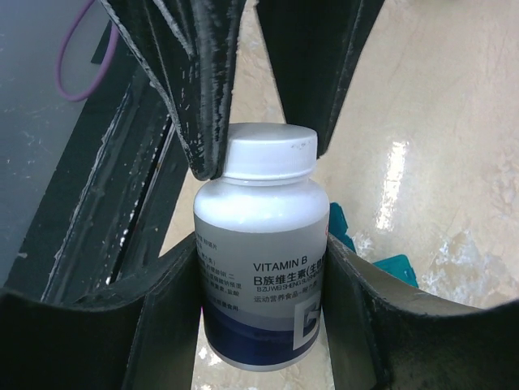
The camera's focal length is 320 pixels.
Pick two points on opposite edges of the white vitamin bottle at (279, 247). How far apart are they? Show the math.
True span: about 4.6 cm
Opposite edges: (197, 247), (325, 247)
Apparent span = 325 - 197 = 128 px
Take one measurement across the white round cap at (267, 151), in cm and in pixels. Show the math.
True span: about 3.0 cm
Opposite edges: (227, 151), (316, 151)
Apparent span = 316 - 227 = 89 px
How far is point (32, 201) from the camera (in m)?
0.346
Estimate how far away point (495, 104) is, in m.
0.296
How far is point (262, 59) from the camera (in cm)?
35.4
